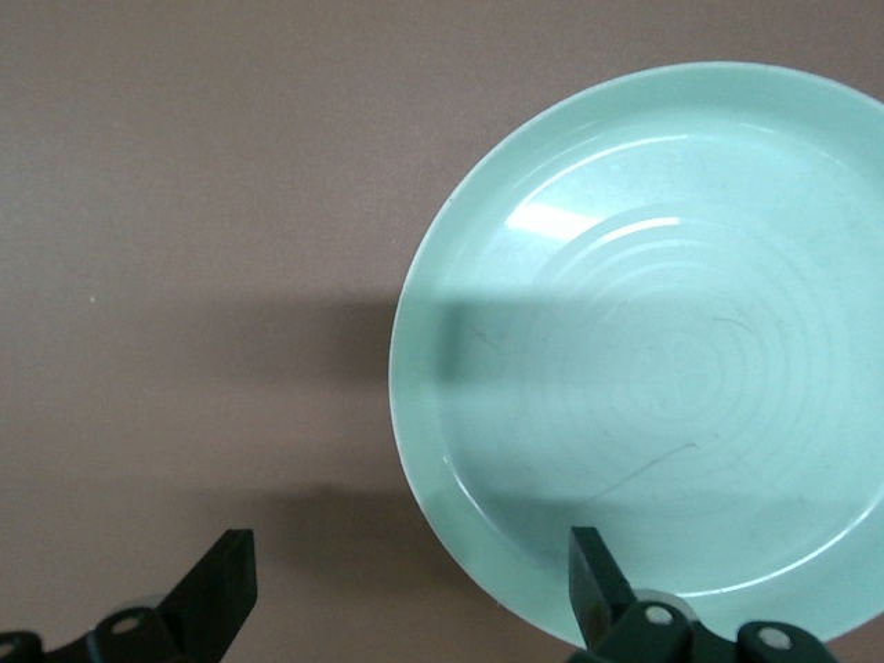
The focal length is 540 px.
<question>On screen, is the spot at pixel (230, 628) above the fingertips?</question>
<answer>No.</answer>
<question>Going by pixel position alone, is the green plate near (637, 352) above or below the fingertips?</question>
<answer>The green plate near (637, 352) appears above the fingertips in the shot.</answer>
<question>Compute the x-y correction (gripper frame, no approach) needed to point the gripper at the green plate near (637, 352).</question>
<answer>You'd move 0.07 m right and 0.06 m up.</answer>
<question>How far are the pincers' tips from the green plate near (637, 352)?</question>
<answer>Around 0.09 m to the green plate near (637, 352).</answer>
